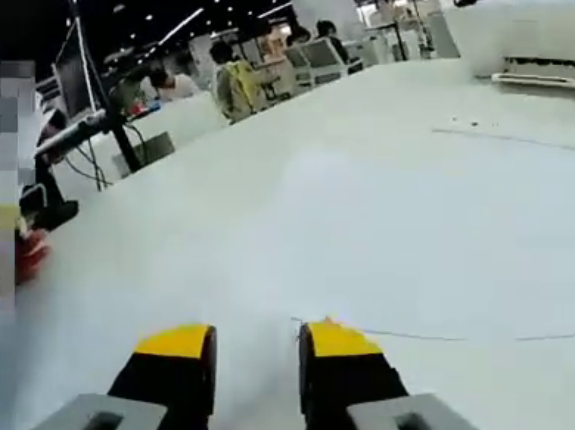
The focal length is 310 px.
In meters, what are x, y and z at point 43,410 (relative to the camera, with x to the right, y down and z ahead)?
(-0.174, 0.155, 0.142)

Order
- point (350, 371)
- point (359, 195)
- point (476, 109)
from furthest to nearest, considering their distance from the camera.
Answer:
point (476, 109) > point (359, 195) > point (350, 371)

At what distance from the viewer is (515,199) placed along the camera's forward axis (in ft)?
0.594

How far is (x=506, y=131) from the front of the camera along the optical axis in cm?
26.5

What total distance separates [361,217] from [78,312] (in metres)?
0.297

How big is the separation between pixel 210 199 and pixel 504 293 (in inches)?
15.07

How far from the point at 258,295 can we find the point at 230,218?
0.501 feet

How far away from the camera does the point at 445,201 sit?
22.0cm

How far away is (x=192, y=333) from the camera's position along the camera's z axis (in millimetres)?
99

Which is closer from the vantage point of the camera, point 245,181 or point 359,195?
point 359,195

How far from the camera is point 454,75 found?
54.9 centimetres

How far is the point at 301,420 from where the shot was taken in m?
0.118

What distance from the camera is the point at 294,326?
174 mm

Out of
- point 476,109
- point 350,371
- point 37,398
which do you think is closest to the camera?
point 350,371

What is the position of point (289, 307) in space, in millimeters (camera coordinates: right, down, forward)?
(2, 58, 189)

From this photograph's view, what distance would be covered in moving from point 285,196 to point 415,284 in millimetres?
205

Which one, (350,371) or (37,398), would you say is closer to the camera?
(350,371)

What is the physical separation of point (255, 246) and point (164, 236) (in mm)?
163

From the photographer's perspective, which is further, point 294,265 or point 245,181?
point 245,181

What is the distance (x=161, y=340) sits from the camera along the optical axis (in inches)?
3.62

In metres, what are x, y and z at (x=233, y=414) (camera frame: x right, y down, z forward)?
(-0.024, 0.101, 0.130)

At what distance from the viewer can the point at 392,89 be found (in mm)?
636
